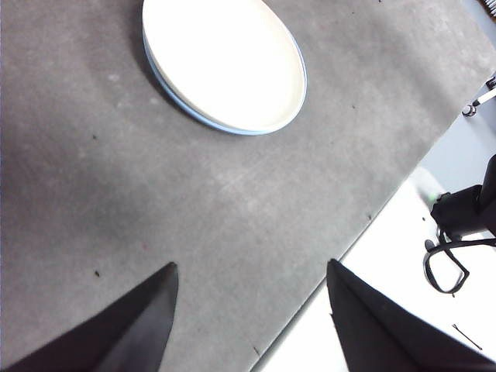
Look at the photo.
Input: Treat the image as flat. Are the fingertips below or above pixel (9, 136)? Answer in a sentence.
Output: In the image, the fingertips are below pixel (9, 136).
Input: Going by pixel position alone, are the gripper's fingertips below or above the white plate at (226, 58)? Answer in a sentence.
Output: The gripper's fingertips appear below the white plate at (226, 58) in the image.
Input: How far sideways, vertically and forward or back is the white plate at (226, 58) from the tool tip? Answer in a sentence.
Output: My fingers reach the white plate once I move 34 mm left, 67 mm up and 347 mm forward.
